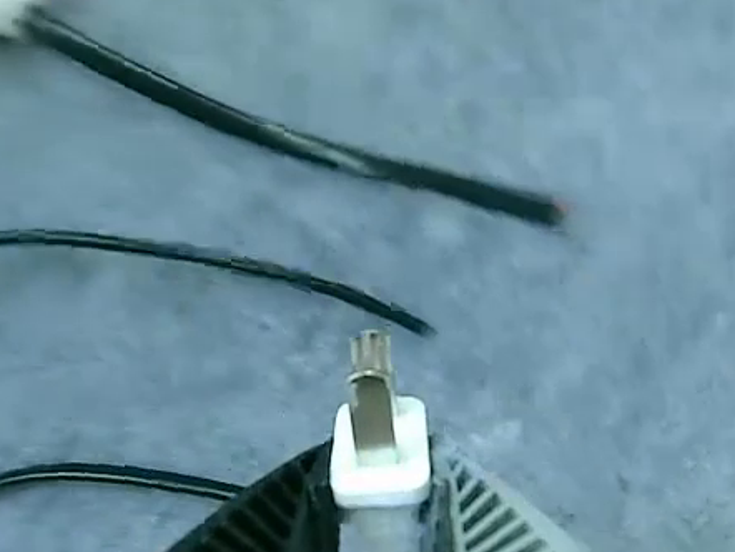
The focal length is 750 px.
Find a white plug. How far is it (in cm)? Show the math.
Pixel: (381, 456)
Edges: (331, 481), (429, 479)
Span in the image = sqrt((429 - 331)**2 + (481 - 479)**2) = 98 px
True span ~ 1.5 cm
Depth = focal length * true span / span in the image = 750 * 1.5 / 98 = 11.5 cm
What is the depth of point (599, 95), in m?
0.155
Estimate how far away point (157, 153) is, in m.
0.165
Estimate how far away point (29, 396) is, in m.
0.180
